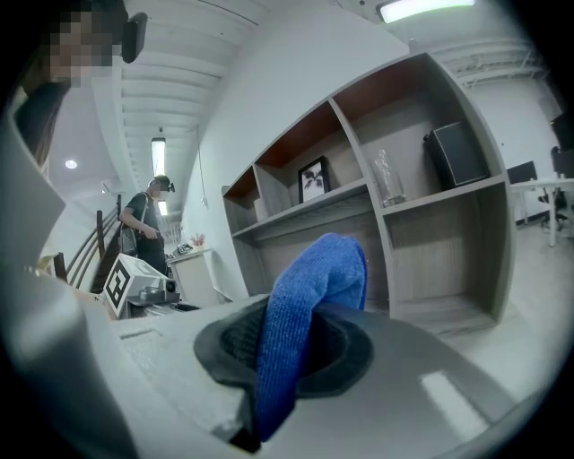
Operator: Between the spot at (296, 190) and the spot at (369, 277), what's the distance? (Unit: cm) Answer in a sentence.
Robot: Measured point to point, the spot at (296, 190) and the spot at (369, 277) are 39.8 cm apart.
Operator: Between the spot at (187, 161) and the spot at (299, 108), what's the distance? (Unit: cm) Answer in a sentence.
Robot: Measured point to point, the spot at (187, 161) and the spot at (299, 108) are 257.6 cm apart.
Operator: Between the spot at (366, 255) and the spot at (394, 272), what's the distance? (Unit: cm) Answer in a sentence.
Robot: Measured point to point, the spot at (366, 255) and the spot at (394, 272) are 16.0 cm apart.
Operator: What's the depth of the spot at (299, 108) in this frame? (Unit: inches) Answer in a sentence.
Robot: The spot at (299, 108) sits 18.0 in from the camera.
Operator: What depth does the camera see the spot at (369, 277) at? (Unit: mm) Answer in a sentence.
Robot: The camera sees the spot at (369, 277) at a depth of 369 mm.
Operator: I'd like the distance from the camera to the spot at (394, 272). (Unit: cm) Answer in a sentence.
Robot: Seen from the camera, the spot at (394, 272) lies at a depth of 21.6 cm.
